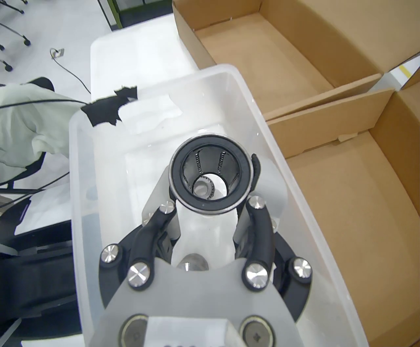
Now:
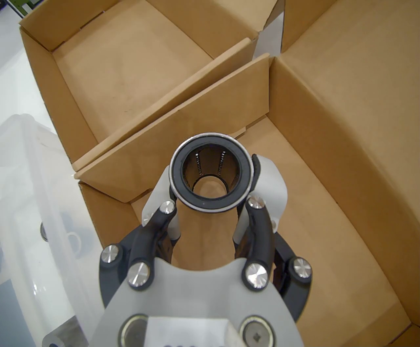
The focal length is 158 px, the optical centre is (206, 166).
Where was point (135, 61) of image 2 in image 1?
[262, 64]
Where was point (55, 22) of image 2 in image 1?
[197, 11]
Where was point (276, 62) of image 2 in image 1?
[395, 95]
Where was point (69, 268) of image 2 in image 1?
[294, 182]
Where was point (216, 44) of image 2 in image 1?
[337, 71]
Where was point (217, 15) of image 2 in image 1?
[352, 53]
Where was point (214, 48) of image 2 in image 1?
[334, 74]
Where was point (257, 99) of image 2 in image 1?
[373, 115]
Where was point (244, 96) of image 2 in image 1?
[370, 110]
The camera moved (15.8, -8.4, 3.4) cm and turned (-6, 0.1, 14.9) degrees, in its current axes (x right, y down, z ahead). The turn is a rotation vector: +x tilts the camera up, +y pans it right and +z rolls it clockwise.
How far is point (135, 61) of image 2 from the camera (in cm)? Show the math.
Match in image 1: (262, 64)
Lens distortion: small
Without the rotation = (262, 64) rotated by (6, -0.1, -14.9) degrees = (234, 27)
Parallax in x = 234 - 135 = 99 px
Pixels from centre = 234 - 206 = 28 px
Depth = (focal length · move right - pixels from centre · move ahead) / parallax = (158 · 15.8 - 28 · 3.4) / 99 = (2496.4 - 95.2) / 99 = 2401.2 / 99 = 24.3 cm
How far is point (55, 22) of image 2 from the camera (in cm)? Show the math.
Match in image 1: (197, 11)
Lens distortion: too large to triangulate
Depth by eye ≈ 23.9 cm
